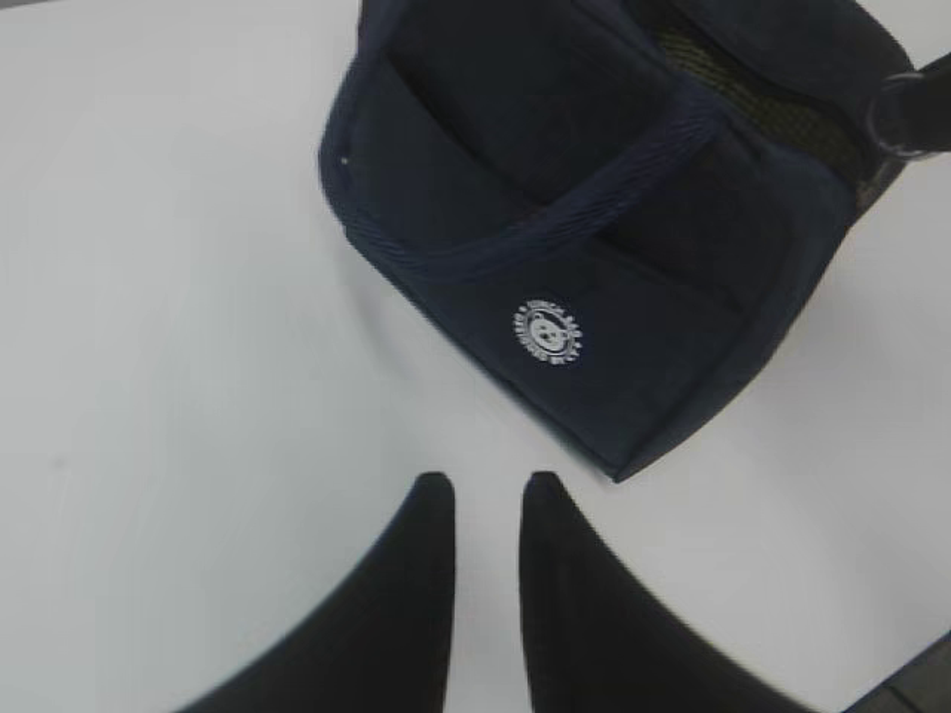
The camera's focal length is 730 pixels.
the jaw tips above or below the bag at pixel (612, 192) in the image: below
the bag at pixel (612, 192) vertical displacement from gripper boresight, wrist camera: 0.029 meters up
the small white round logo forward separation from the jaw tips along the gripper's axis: 0.189 meters
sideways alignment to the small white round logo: 0.026 meters right
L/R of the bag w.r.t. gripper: right
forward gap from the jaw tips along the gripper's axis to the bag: 0.144 meters
